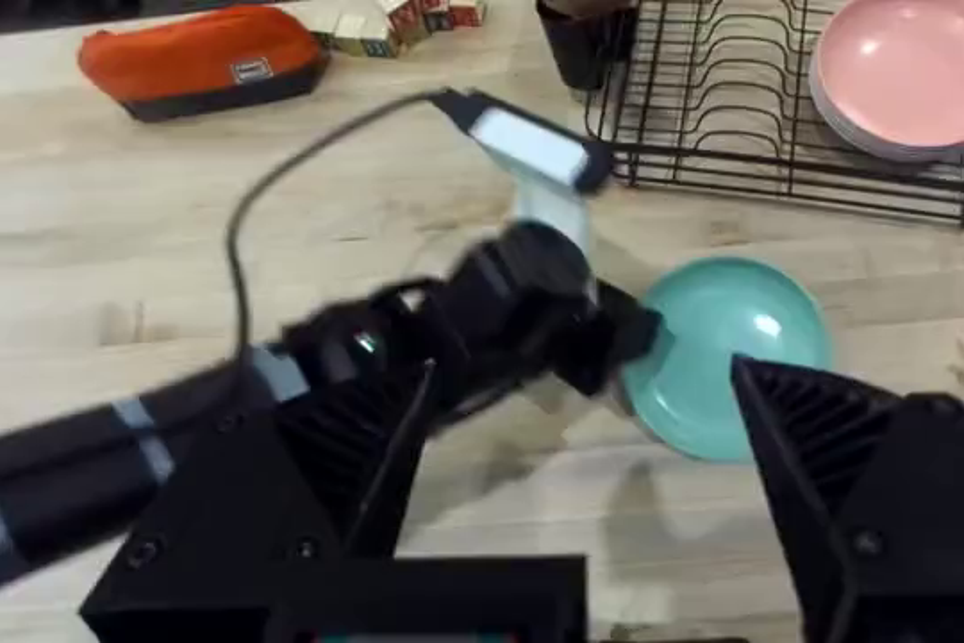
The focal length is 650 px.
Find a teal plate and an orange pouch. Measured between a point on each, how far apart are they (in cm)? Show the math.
Teal plate: pixel (736, 309), depth ~ 57.0 cm
Orange pouch: pixel (236, 56), depth ~ 66.9 cm
Gap across the image ~ 55.3 cm
Depth gap = 66.9 - 57.0 = 9.9 cm
Total distance = sqrt(gap across the image**2 + depth gap**2) = sqrt(55.3**2 + 9.9**2) = 56.2 cm
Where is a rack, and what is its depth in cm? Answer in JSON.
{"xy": [707, 122], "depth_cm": 66.5}
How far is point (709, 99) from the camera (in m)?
0.673
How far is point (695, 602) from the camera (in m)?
0.525
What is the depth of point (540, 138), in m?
0.376
